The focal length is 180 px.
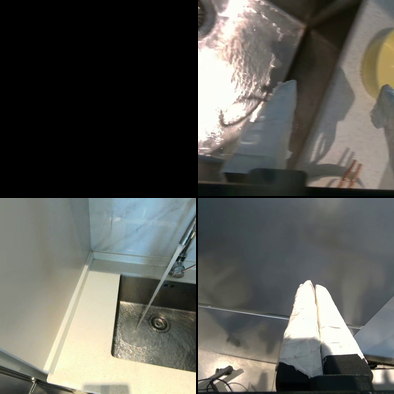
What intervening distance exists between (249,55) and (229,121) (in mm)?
160

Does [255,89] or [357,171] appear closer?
[357,171]

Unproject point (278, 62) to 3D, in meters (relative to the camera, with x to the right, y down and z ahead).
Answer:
(-0.041, -0.088, 0.451)

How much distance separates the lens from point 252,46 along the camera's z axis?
43.3 cm

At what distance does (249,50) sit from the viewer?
43.3 cm

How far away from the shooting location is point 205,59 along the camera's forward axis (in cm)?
41.2

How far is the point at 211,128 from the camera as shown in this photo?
424 millimetres

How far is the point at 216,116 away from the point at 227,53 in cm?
14.5

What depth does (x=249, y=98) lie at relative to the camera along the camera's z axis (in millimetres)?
441

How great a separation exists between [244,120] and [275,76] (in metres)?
0.130

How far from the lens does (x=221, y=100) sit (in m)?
0.426

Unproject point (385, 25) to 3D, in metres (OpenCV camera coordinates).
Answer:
(0.145, -0.117, 0.265)

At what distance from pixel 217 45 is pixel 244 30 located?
70 millimetres

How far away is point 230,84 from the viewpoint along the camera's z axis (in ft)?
1.403

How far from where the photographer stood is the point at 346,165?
0.268 meters

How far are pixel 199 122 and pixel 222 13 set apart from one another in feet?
0.809

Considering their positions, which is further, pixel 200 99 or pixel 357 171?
pixel 200 99

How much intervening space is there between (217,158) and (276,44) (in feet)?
1.004

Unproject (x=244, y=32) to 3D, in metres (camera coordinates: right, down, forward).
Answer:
(-0.116, -0.153, 0.427)

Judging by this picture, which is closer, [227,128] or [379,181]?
[379,181]

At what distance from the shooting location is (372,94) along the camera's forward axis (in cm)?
26.1
